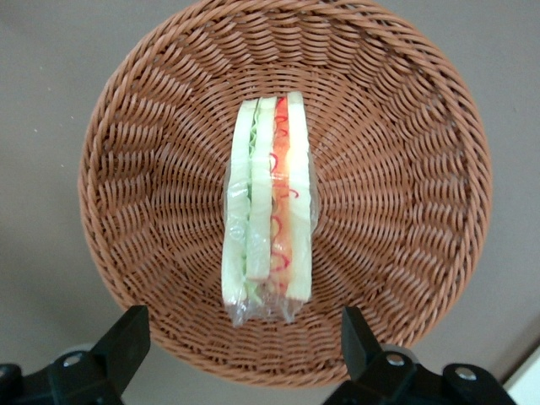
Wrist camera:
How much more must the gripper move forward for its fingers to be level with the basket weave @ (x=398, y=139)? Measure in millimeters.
114mm
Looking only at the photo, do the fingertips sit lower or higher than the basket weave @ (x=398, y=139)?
lower
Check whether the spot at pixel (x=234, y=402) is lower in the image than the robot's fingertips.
yes
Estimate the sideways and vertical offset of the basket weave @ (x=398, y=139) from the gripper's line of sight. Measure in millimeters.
114mm right and 89mm up
